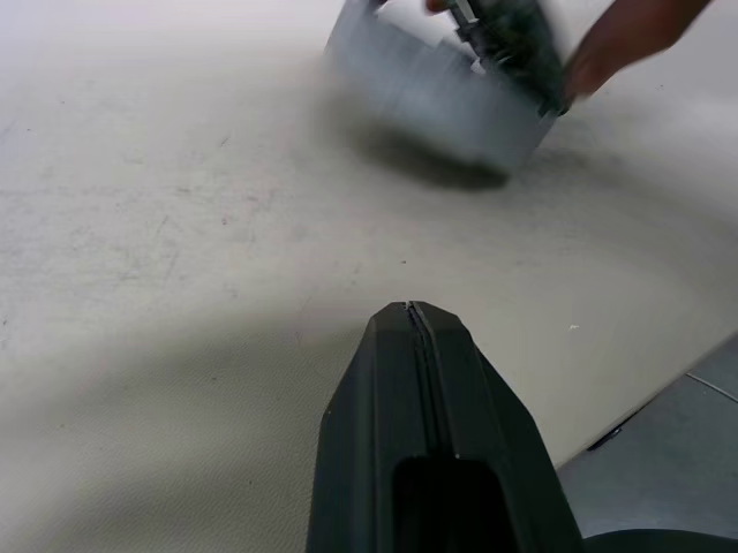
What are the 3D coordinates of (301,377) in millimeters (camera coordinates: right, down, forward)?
(-18, 27, 124)

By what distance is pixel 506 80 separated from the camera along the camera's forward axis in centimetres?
16.9

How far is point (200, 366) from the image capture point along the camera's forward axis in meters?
0.12

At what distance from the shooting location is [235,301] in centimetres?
14.0

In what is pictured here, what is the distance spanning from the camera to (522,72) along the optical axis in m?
0.17

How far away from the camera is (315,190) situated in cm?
18.0

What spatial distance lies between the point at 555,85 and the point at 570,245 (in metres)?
0.06

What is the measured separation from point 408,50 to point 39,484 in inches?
6.91

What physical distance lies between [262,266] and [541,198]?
12.2cm

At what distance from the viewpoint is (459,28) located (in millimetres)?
167

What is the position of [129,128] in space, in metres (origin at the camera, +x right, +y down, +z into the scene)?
(-0.103, -0.065, 0.196)

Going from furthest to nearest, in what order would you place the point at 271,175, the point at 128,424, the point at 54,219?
the point at 271,175 > the point at 54,219 > the point at 128,424

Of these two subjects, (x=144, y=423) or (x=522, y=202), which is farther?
(x=522, y=202)

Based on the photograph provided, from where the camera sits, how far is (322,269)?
153mm

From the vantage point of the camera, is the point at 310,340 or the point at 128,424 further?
the point at 310,340

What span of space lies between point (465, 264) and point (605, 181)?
100 millimetres

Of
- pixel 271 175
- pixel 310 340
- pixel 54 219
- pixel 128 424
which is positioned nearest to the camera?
pixel 128 424

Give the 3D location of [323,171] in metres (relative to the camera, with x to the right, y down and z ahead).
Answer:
(-0.018, -0.044, 0.188)

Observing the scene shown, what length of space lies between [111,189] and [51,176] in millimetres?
24

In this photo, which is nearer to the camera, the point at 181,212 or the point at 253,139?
the point at 181,212

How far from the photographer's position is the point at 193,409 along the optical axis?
114mm

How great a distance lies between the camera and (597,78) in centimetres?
18.1

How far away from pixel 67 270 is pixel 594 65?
0.21 meters
